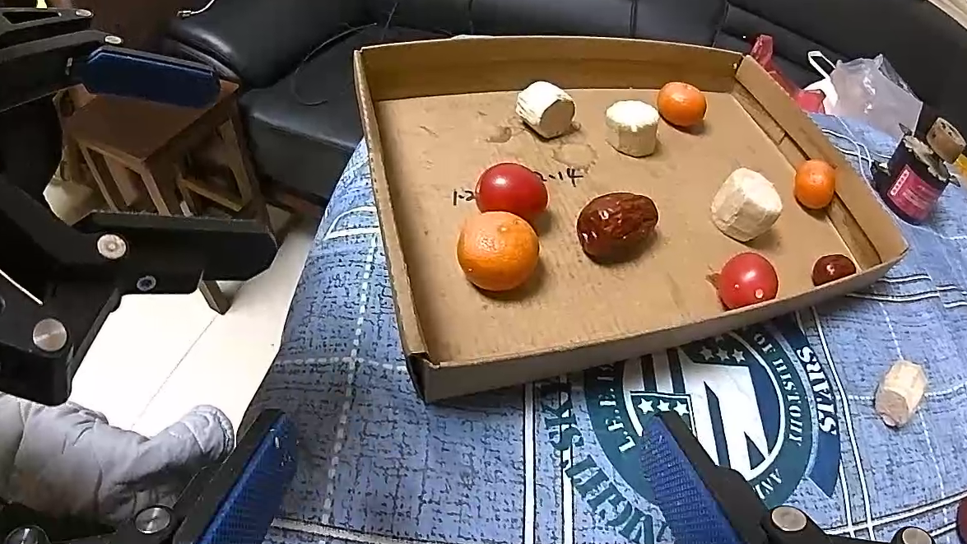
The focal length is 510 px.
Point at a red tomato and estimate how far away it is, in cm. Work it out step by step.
Position in the image: (505, 185)
Edge pixels: (476, 183), (547, 195)
Apparent size = √((547 − 476)² + (195 − 183)²) = 72 px
Real size ≈ 3.2 cm
Depth = focal length × real size / apparent size = 510 × 3.2 / 72 = 22.7 cm
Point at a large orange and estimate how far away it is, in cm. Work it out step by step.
Position in the image: (496, 244)
Edge pixels: (457, 251), (538, 251)
Apparent size = 538 − 457 = 81 px
Real size ≈ 3.3 cm
Depth = focal length × real size / apparent size = 510 × 3.3 / 81 = 20.8 cm
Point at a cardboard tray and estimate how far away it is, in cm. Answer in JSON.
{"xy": [437, 104], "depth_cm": 29.8}
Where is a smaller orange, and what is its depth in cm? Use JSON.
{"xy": [816, 178], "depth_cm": 26.5}
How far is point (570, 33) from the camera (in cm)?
103.8
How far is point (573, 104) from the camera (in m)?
0.274
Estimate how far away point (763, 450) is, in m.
0.187
